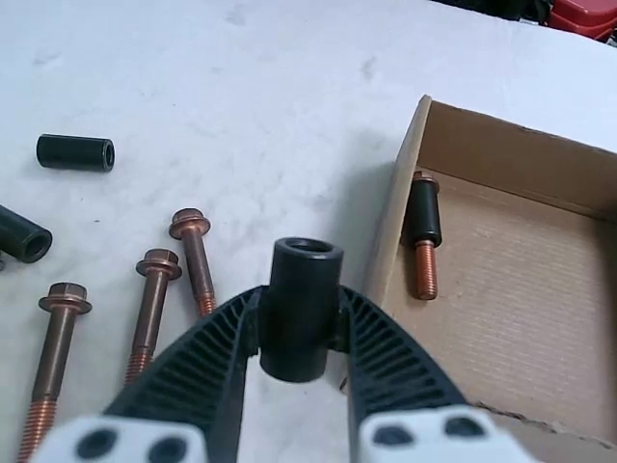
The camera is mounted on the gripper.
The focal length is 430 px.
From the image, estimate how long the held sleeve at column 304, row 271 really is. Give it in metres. About 0.042 m
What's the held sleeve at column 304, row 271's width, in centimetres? About 2.3 cm
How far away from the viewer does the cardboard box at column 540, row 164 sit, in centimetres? About 24.5 cm
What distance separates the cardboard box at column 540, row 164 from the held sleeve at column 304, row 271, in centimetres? About 18.8 cm
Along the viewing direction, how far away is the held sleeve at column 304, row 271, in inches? About 4.6 in
